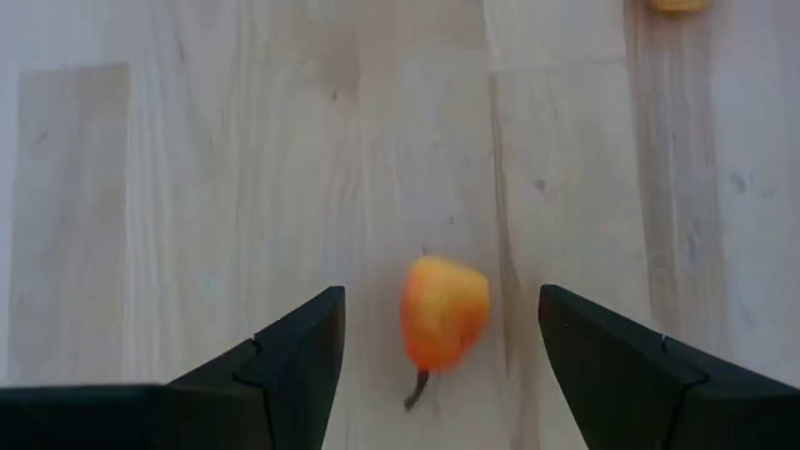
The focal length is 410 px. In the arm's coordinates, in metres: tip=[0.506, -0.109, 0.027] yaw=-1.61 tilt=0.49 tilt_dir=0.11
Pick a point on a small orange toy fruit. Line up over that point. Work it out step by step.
Small orange toy fruit: at (445, 295)
Going straight down, the gripper lands at: (440, 299)
Offset right in the image ≈ 0.002 m
Offset up in the image ≈ 0.001 m
Image right, in the arm's axes = (cos(yaw), sin(yaw)) = (cos(-1.61), sin(-1.61)) = (-0.039, -0.999)
Image up, in the arm's axes = (-sin(yaw), cos(yaw)) = (0.999, -0.039)
Move = offset right × image right + offset up × image up = 0.002 × (-0.039, -0.999) + 0.001 × (0.999, -0.039) = (0.001, -0.002) m
Goal = tip + move = (0.506, -0.109) + (0.001, -0.002) = (0.507, -0.111) m
Length of the move = √(0.001² + (-0.002)²) = 0.002 m
Lined up before the move (within 0.02 m)? 0.002 < 0.02, so yes
